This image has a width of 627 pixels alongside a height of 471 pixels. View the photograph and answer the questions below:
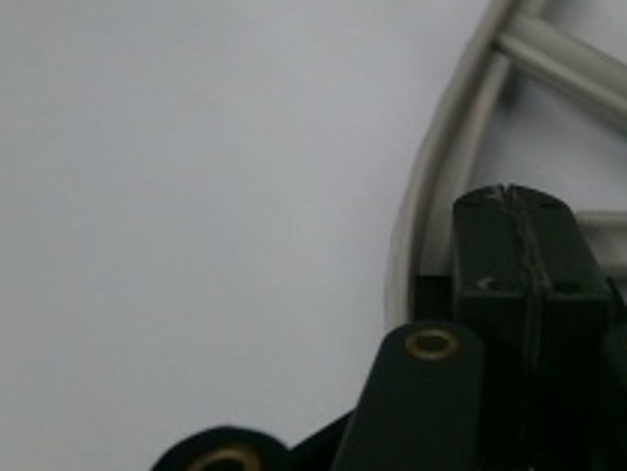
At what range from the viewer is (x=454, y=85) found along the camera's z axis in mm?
109

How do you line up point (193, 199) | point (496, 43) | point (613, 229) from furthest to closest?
point (193, 199), point (496, 43), point (613, 229)

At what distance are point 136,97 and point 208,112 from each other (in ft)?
0.060

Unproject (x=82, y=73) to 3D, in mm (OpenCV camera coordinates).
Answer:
(-52, -37, 159)

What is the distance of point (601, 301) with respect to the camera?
69 millimetres

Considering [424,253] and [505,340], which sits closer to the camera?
[505,340]

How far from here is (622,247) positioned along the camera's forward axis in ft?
0.279

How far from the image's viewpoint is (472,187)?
0.102 meters

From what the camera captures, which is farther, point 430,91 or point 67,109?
point 67,109

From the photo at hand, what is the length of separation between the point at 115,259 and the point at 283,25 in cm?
6.1

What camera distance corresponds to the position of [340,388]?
116mm

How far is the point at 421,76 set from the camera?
0.132 meters

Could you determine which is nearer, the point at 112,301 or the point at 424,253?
the point at 424,253

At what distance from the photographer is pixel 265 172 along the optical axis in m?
0.137

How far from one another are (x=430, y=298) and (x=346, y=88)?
0.206 feet

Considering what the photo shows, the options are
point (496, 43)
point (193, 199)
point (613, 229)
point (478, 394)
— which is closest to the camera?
point (478, 394)

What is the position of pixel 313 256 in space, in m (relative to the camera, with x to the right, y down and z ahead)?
(0.001, 0.004, 0.128)

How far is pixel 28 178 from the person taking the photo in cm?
15.5

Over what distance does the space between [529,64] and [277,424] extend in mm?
78

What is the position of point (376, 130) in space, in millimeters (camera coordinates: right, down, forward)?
(13, -21, 131)

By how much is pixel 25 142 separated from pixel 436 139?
9.9cm

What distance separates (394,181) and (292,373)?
0.040 meters

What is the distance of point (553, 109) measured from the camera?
117 millimetres
